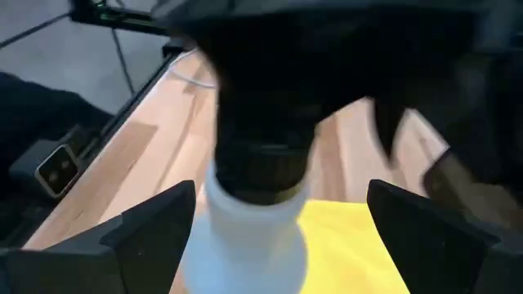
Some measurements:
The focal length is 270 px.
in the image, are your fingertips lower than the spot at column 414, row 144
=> yes
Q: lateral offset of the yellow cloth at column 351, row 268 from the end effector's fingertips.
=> right: 8.2 centimetres
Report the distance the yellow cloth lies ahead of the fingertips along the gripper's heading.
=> 11.1 centimetres
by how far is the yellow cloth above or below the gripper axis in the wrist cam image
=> down: 15.2 centimetres
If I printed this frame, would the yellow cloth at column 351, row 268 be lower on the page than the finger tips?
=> yes
